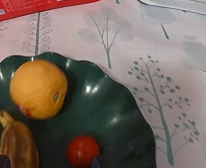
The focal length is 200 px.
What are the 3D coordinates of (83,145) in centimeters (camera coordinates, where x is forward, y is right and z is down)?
(15.6, -1.5, 5.0)

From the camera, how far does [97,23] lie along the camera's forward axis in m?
0.28

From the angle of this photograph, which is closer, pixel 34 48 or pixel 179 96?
pixel 179 96

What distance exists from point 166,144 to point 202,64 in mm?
128

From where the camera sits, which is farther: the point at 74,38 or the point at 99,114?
the point at 74,38

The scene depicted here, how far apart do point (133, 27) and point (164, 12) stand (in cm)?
7.6

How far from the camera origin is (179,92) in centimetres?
22.0

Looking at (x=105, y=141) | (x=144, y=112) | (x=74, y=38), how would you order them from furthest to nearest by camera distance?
1. (x=74, y=38)
2. (x=144, y=112)
3. (x=105, y=141)

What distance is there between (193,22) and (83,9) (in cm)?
18.2

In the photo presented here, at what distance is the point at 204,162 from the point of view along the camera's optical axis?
17.7 cm

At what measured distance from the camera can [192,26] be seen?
28.8 cm

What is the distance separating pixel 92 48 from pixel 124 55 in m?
0.04

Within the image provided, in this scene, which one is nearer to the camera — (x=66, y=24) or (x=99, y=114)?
(x=99, y=114)

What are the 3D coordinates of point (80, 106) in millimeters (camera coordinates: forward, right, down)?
(192, -22, 22)

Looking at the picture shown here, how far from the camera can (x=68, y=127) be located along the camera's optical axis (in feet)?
0.60

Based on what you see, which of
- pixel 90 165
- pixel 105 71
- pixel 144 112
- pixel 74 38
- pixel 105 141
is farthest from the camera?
pixel 74 38

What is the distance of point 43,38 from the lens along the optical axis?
0.861 ft

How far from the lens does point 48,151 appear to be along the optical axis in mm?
170

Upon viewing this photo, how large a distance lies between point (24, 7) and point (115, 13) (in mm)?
141

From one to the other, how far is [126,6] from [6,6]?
18.9cm

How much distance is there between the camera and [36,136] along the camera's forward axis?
0.582 feet

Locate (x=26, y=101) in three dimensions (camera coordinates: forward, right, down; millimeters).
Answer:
(160, -66, 15)

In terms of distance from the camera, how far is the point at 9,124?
157mm
